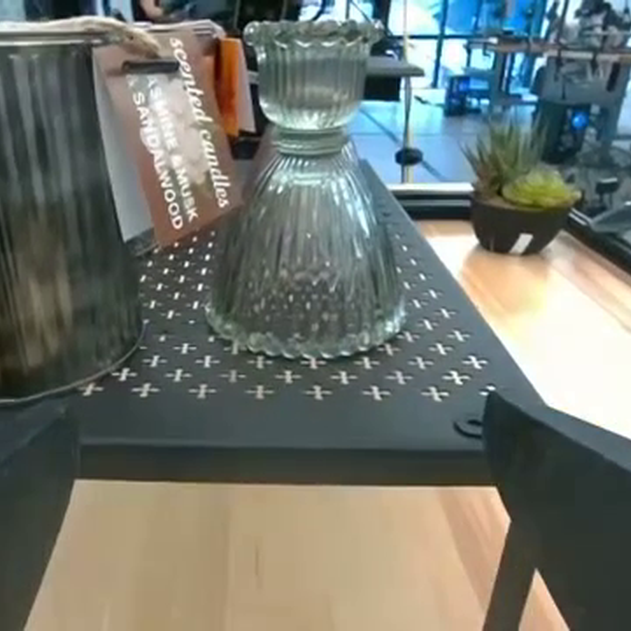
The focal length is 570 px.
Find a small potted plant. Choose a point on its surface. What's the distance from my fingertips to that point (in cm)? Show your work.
Where the fingertips would meet: pixel (288, 415), depth ≈ 10.9 cm
Small potted plant: pixel (524, 198), depth ≈ 58.7 cm
Ahead = object depth − fingertip depth = 58.7 − 10.9 = 47.8 cm
Right of the fingertips ≈ 29.2 cm
Down from the fingertips ≈ -14.3 cm
Total distance = √(ahead² + right² + down²) = √(47.8² + 29.2² + (-14.3)²) = 57.8 cm
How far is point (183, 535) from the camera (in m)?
0.286
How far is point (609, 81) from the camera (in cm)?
418.7
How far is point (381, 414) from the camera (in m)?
0.149
